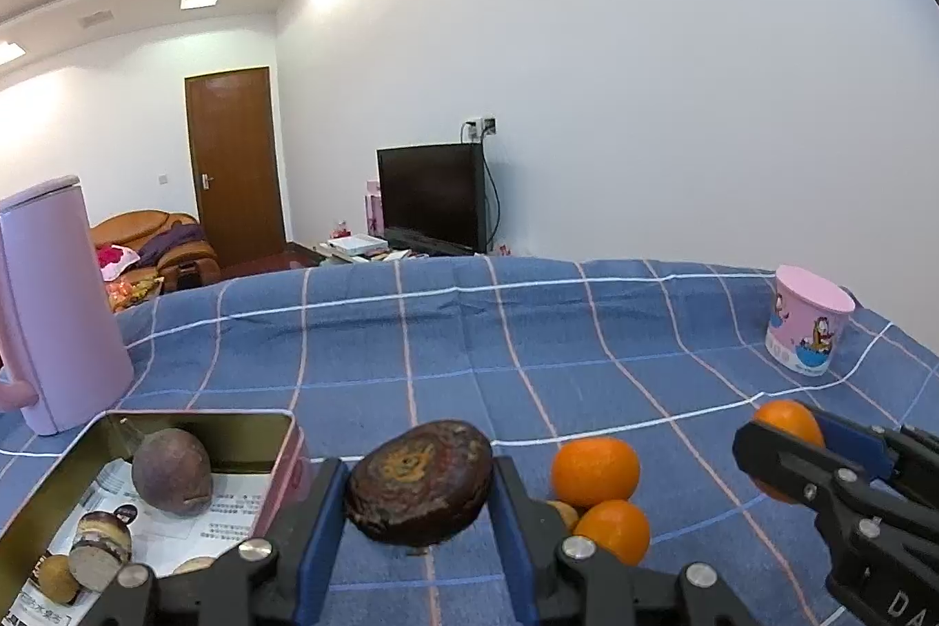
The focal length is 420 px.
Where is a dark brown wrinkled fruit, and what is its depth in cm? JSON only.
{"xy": [419, 489], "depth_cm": 10.0}
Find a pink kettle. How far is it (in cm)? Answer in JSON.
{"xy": [55, 327], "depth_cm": 25.9}
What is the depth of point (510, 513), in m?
0.09
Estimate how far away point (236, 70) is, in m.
3.19
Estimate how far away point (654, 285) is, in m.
0.38
